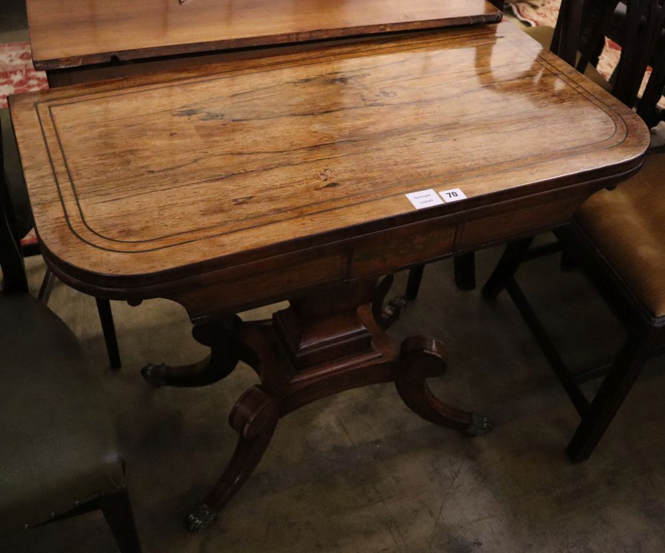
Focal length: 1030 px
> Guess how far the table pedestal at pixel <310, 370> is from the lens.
1.854 meters
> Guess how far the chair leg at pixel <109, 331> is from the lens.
2.014 meters
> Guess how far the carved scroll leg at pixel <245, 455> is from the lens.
1.837 meters
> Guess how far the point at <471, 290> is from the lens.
2.352 meters
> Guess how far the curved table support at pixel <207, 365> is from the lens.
1.945 meters
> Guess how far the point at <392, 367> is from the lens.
1.894 meters
